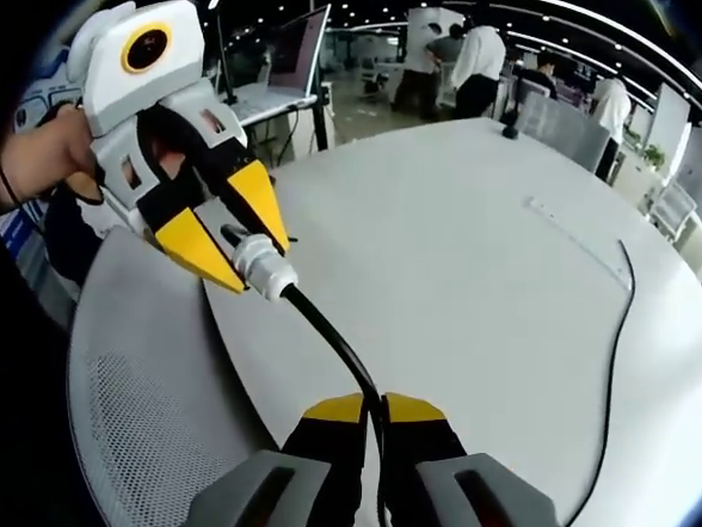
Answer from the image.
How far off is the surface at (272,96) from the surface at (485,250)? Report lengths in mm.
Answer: Looks like 652 mm.
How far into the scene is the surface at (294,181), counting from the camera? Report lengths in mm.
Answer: About 506 mm.
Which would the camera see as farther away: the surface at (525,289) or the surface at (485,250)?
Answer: The farther one is the surface at (485,250).
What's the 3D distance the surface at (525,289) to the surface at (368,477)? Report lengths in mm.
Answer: 306 mm
